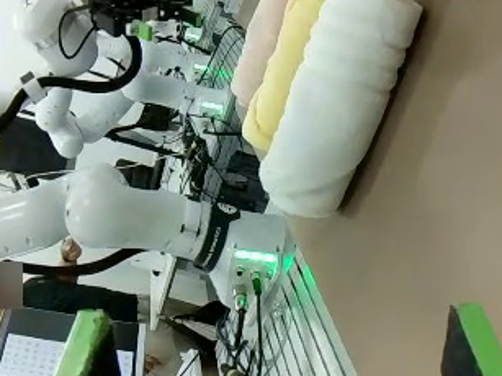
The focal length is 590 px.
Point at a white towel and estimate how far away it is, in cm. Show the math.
Position in the image: (339, 100)
Edges: (293, 81), (380, 121)
Size in pixels = √((380 - 293)² + (121 - 81)²) = 96 px
Physical size ≈ 8.3 cm
Distance = focal length × physical size / size in pixels = 590 × 8.3 / 96 = 51.0 cm
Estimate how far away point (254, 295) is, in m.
1.061
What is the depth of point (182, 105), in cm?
212.8
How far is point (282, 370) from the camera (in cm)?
91.8
